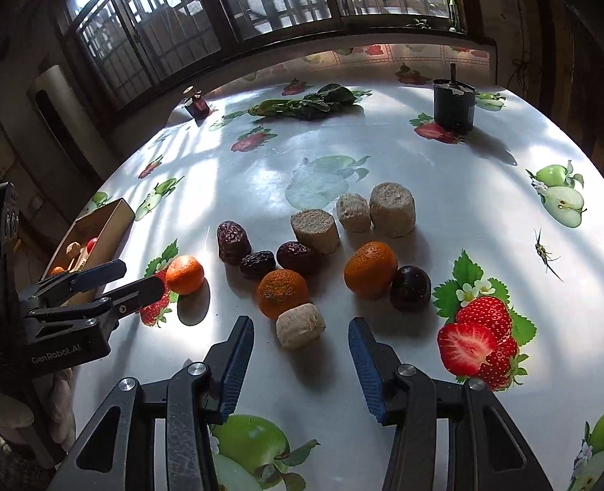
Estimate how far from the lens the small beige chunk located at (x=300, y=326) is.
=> 0.121 meters.
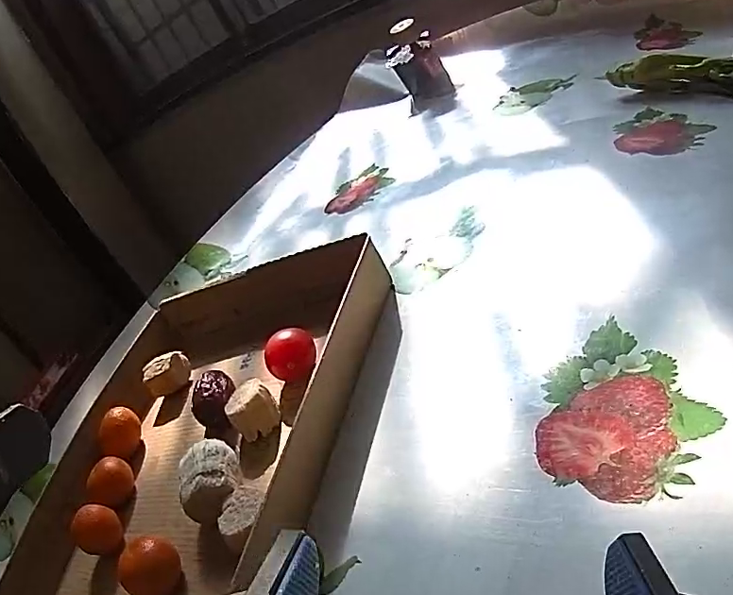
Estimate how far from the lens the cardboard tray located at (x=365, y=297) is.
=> 0.325 meters.
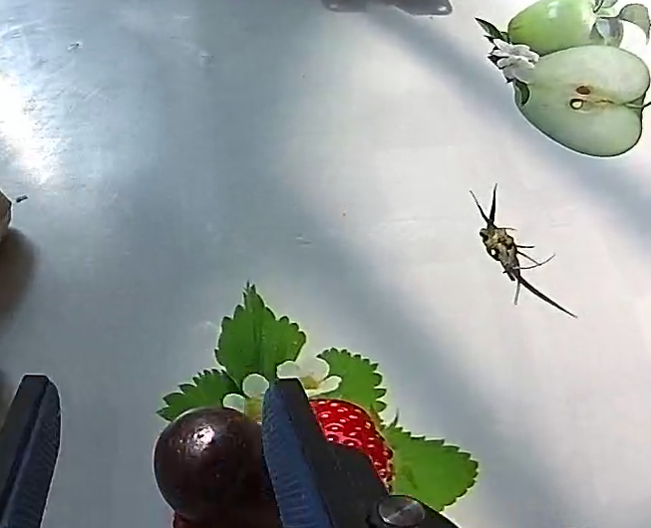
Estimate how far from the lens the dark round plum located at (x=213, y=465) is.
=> 0.125 meters.
